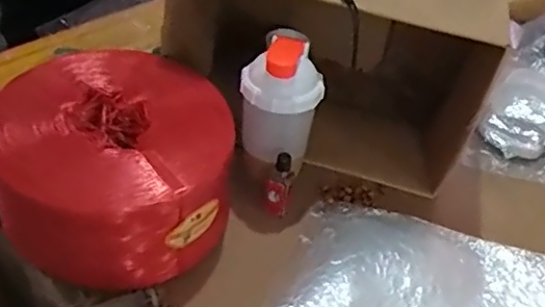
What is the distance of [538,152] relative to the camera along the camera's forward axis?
873mm

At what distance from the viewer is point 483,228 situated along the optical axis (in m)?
0.757

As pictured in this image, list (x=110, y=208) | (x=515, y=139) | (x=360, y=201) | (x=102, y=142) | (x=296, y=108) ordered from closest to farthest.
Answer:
1. (x=110, y=208)
2. (x=102, y=142)
3. (x=296, y=108)
4. (x=360, y=201)
5. (x=515, y=139)

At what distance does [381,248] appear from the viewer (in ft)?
2.191

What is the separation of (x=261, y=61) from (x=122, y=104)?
0.168 meters

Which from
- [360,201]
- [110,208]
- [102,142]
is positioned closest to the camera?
[110,208]

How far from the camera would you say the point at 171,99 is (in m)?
0.697

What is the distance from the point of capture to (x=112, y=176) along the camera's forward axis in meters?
0.572

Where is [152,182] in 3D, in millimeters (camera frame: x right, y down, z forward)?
(-117, 28, 566)

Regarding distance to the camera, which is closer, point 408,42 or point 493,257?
point 493,257

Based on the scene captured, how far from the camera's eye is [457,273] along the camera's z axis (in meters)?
0.661

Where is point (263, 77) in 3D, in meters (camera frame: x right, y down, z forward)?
(-0.010, -0.088, 0.668)

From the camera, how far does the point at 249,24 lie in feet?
3.213

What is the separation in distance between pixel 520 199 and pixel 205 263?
451 mm

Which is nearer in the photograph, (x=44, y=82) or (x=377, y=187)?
(x=44, y=82)

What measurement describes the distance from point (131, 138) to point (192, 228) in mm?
135

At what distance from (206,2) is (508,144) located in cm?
50.2

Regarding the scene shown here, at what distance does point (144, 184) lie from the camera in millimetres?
566

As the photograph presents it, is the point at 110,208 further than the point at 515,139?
No

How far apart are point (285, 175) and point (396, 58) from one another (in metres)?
0.342

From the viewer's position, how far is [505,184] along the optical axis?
32.49 inches

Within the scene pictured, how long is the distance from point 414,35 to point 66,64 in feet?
1.684

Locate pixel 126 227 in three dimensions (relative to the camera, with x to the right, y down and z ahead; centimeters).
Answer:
(-14.1, 7.1, 56.3)
